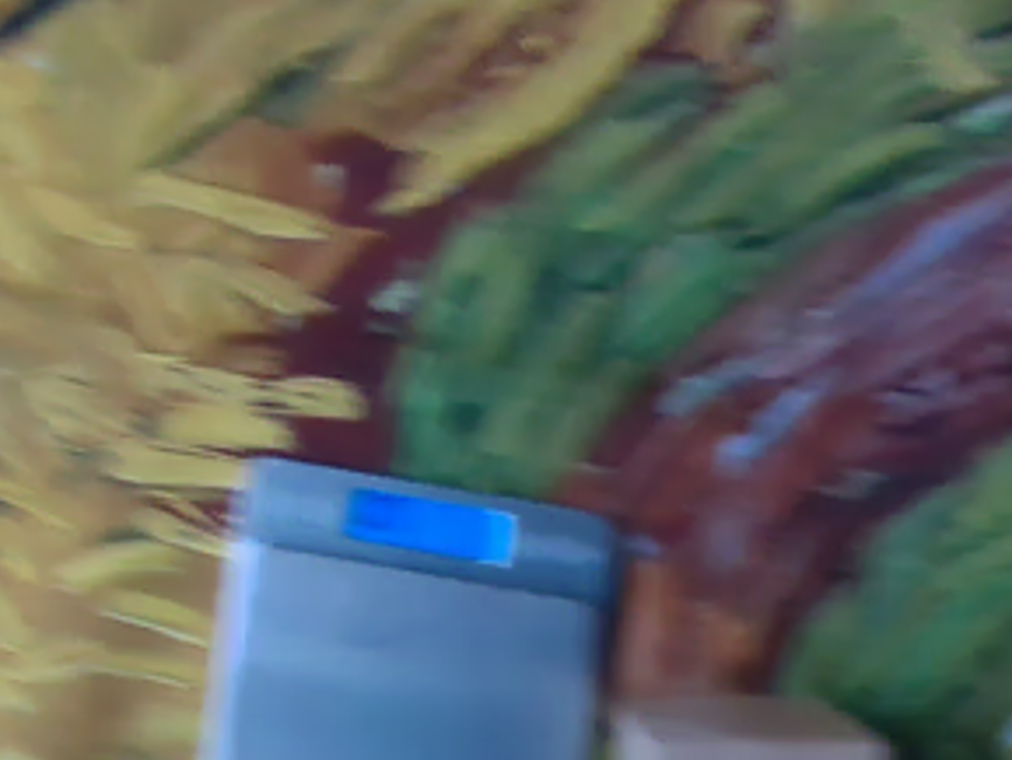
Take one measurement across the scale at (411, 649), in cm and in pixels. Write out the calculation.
Actual size ≈ 10.6 cm
Opposite edges: (216, 664), (593, 718)
Apparent size = √((593 − 216)² + (718 − 664)²) = 381 px
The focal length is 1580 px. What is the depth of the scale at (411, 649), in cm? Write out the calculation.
Depth = focal length × actual size / apparent size = 1580 × 10.6 / 381 = 44.0 cm
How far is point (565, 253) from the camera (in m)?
0.445
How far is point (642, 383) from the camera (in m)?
0.445
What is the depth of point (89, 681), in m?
0.454
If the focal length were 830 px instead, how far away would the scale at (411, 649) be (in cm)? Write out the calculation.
Depth = focal length × actual size / apparent size = 830 × 10.6 / 381 = 23.1 cm
